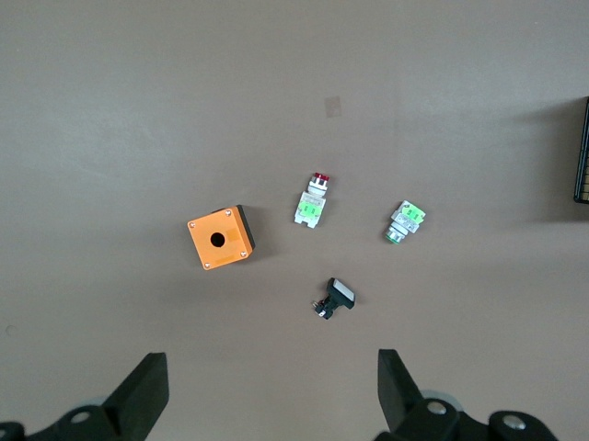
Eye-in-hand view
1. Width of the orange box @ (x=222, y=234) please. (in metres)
0.083 metres
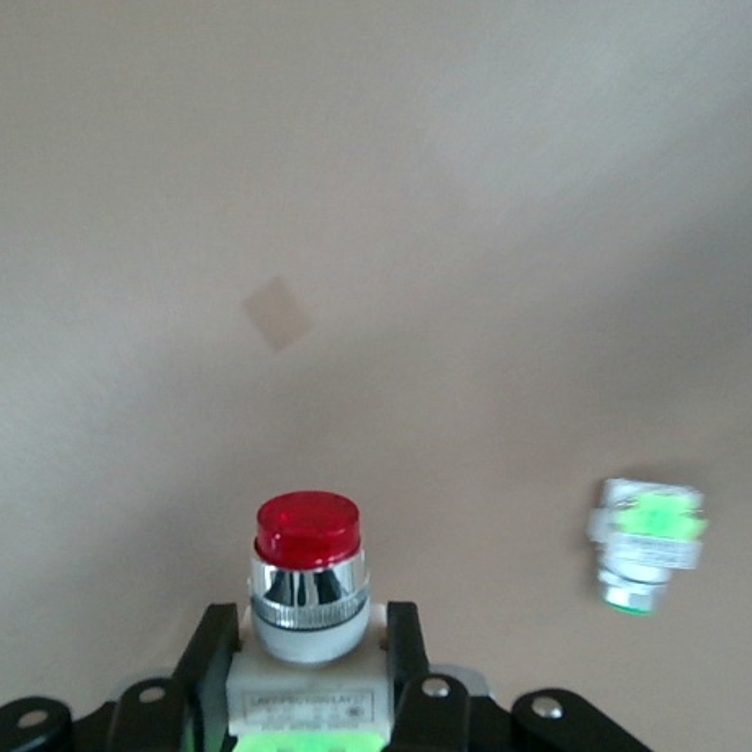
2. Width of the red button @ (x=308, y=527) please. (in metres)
0.022 metres
